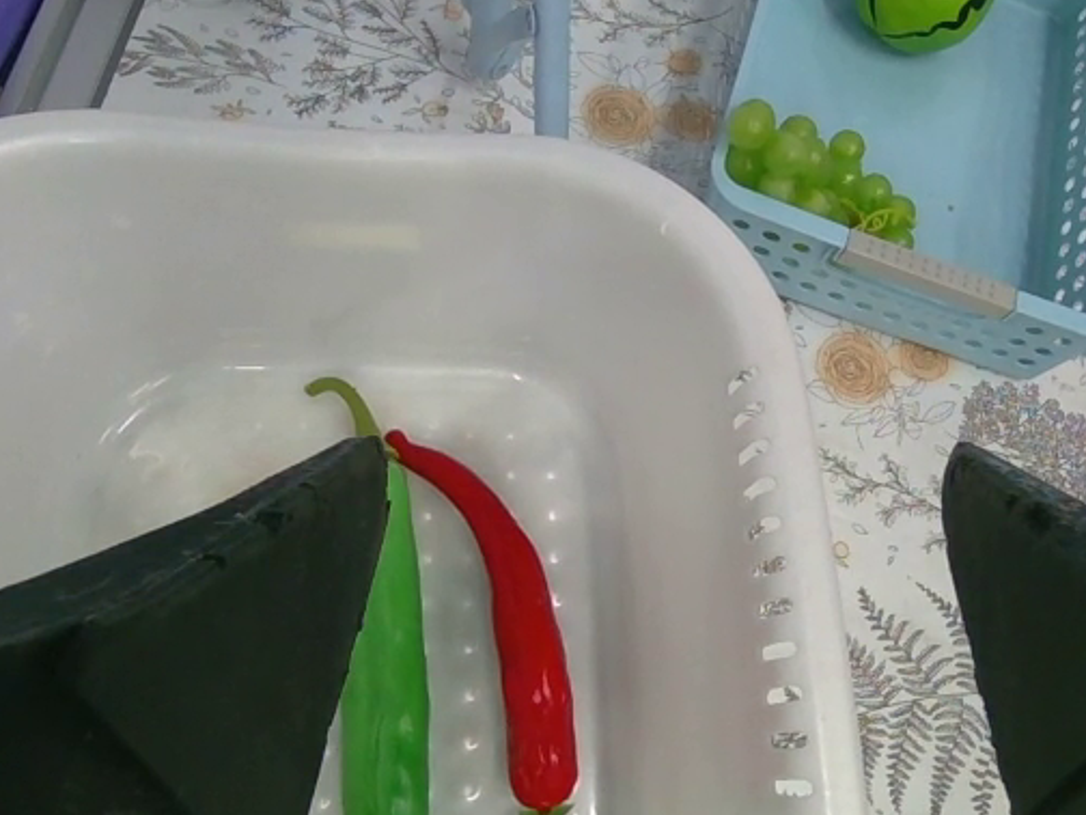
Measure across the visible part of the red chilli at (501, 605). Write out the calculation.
Actual size ≈ 14.0 cm
Opposite edges: (448, 455), (570, 796)
Size in the image = √((570 - 448)² + (796 - 455)²) = 362 px
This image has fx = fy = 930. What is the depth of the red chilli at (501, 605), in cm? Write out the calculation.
Depth = focal length · actual size / size in the image = 930 · 14.0 / 362 = 36.0 cm
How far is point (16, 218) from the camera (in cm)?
27.8
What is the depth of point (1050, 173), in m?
0.533
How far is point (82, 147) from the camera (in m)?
0.275
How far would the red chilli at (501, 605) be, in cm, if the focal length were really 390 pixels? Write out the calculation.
Depth = focal length · actual size / size in the image = 390 · 14.0 / 362 = 15.1 cm
